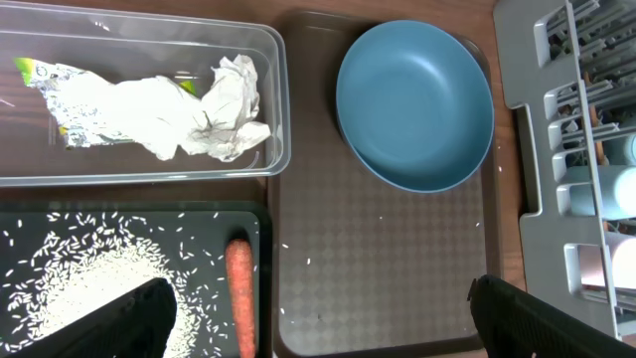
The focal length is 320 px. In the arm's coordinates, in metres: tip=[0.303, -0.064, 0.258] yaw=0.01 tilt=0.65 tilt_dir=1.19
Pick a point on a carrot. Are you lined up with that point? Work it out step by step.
Carrot: pixel (239, 262)
Where the gripper would land if lowered straight down: (249, 243)
Offset right in the image ~ -0.010 m
Offset up in the image ~ -0.017 m
Image right, in the arm's axes = (cos(yaw), sin(yaw)) = (cos(0.01), sin(0.01)) = (1.000, 0.010)
Image up, in the arm's axes = (-sin(yaw), cos(yaw)) = (-0.010, 1.000)
Move = offset right * image right + offset up * image up = -0.010 * (1.000, 0.010) + (-0.017) * (-0.010, 1.000) = (-0.010, -0.017) m
New position = tip + move = (0.303, -0.064) + (-0.010, -0.017) = (0.293, -0.081) m
Distance to move = sqrt((-0.010)**2 + (-0.017)**2) = 0.01972 m
Lined up (within 0.02 m)? 0.01972 < 0.02, so yes
